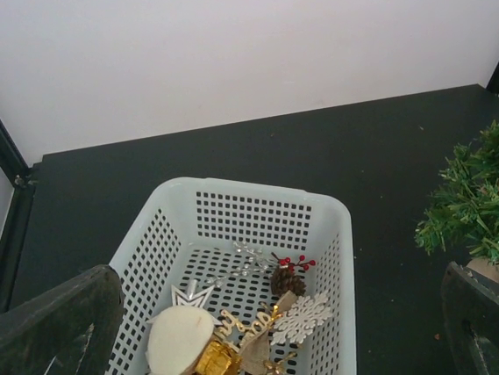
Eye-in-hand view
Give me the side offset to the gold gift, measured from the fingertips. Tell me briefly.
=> It's 2.8in to the left.
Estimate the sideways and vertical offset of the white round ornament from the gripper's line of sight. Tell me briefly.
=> 4.6in to the left and 10.6in down in the gripper frame.
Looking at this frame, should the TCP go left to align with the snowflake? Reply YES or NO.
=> NO.
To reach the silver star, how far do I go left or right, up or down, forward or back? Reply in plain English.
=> 4.7in to the left, 10.8in down and 9.7in forward to reach the silver star.
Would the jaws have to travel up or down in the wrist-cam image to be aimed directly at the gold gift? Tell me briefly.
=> Looks like down.
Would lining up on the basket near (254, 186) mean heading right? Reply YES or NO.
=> NO.
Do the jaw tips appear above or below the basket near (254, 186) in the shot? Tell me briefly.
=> In the shot, the jaw tips are below the basket near (254, 186).
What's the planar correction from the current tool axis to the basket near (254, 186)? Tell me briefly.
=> Go 1.7in to the left and 6.2in down.
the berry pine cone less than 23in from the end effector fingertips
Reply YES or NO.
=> YES.
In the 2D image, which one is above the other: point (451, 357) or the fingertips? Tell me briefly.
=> In the 2D image, the fingertips are above point (451, 357).
